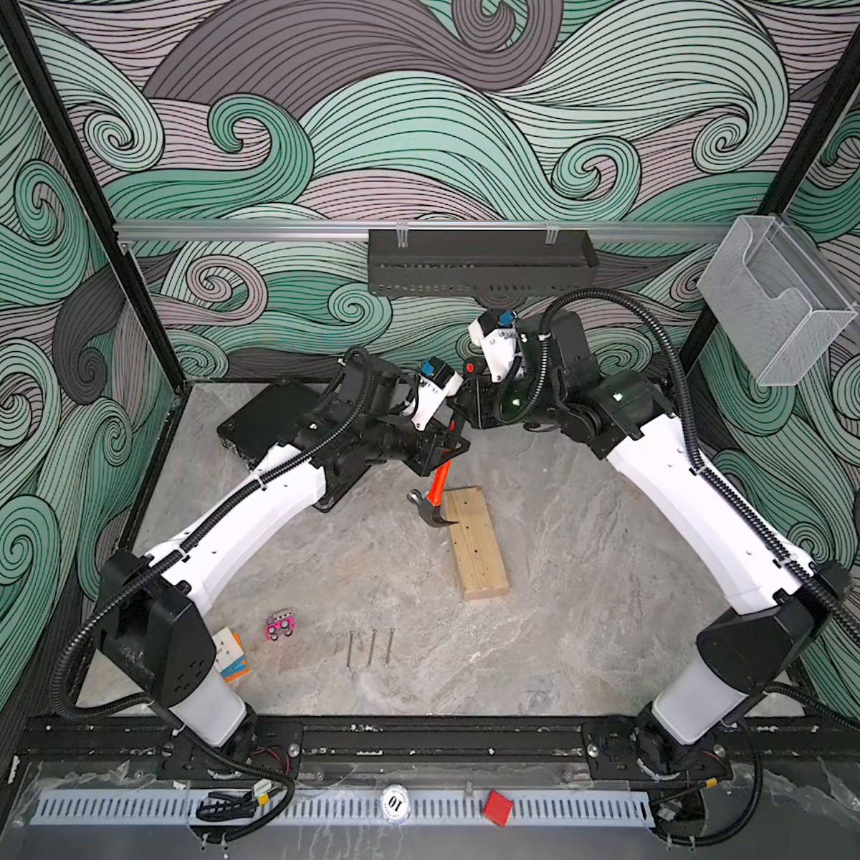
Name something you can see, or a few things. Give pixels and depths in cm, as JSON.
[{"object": "wooden block with nails", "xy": [481, 570], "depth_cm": 89.1}, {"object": "red cube", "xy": [499, 808], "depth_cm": 69.0}, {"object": "black base rail", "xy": [106, 748], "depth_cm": 76.4}, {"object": "white slotted cable duct", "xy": [49, 808], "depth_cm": 71.1}]
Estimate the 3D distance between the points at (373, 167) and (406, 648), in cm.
81.1
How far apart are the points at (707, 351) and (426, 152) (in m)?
0.750
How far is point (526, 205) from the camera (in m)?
0.951
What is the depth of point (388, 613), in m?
0.885
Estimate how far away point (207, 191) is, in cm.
94.4
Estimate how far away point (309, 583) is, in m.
0.919
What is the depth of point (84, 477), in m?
0.926
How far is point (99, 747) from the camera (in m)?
0.761
